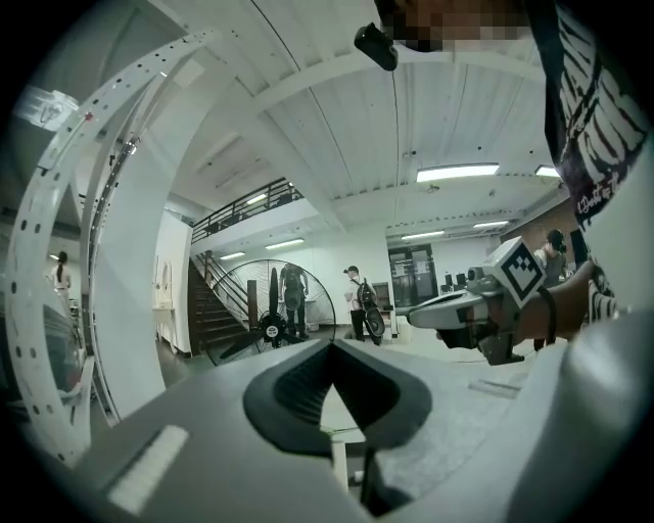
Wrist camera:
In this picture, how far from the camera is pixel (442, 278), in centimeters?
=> 448.3 cm
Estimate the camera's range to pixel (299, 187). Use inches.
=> 75.6 in
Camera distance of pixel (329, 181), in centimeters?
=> 218.0 cm
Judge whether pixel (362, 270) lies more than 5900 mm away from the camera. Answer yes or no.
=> no
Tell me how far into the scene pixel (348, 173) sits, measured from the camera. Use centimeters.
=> 202.6 cm
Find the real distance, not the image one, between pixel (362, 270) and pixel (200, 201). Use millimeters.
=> 6260 mm
